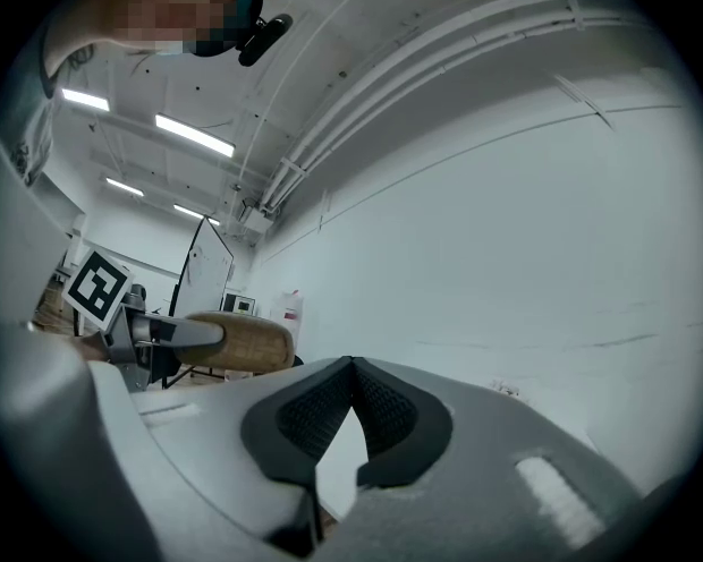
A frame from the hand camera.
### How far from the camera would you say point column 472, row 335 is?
23.2 inches

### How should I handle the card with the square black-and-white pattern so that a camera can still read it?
Hold it by its edges and keep it flat, clean and uncovered.

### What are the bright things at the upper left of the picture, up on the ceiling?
Long fluorescent-style lights

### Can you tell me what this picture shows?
A fisheye view past a gripper's dark textured fingers into a white-walled room with pipes overhead, a whiteboard-like panel, and part of a person at the upper left.

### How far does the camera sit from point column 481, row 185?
26.5 inches

